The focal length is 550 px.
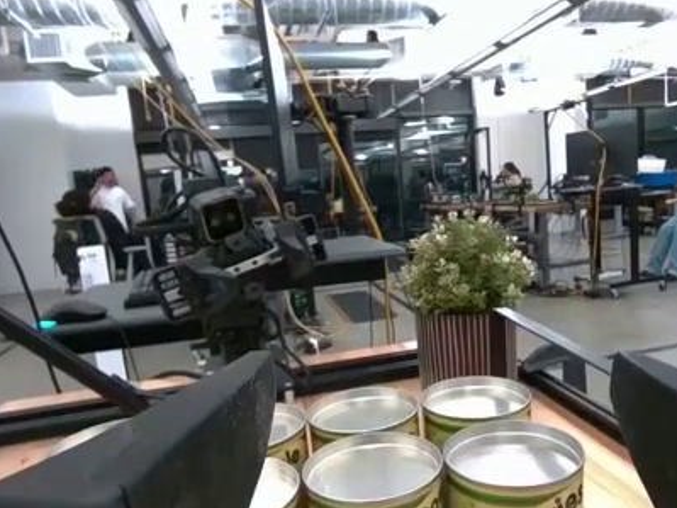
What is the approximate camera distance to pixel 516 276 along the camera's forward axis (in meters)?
0.66

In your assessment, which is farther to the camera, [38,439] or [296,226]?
[38,439]

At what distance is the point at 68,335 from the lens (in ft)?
3.46

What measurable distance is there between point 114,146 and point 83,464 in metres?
5.28

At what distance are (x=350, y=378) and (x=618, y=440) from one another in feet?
1.26

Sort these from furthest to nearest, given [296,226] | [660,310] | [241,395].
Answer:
[660,310], [296,226], [241,395]

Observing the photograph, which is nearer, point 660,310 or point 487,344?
point 487,344

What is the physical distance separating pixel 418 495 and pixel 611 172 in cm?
507.9

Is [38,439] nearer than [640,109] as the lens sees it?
Yes

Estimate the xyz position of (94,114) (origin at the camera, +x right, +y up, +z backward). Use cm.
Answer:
(-204.7, 117.2, -494.9)

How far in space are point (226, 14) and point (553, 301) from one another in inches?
142.02

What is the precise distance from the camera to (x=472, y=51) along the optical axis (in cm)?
487.6

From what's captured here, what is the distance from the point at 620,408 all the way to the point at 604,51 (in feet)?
18.53

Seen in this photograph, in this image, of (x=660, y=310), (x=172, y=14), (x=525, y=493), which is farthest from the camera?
(x=172, y=14)

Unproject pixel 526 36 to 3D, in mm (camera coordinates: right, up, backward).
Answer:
(1634, 1875, -4643)

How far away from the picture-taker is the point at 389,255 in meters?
1.20

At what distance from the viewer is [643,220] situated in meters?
4.57

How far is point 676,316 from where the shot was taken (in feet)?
11.72

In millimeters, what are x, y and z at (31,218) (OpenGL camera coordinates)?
(-2556, 290, -4925)

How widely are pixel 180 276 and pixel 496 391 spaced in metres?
0.34

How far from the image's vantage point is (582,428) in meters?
0.57

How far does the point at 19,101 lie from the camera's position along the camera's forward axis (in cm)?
493.3

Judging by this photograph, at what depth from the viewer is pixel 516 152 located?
4.96 metres
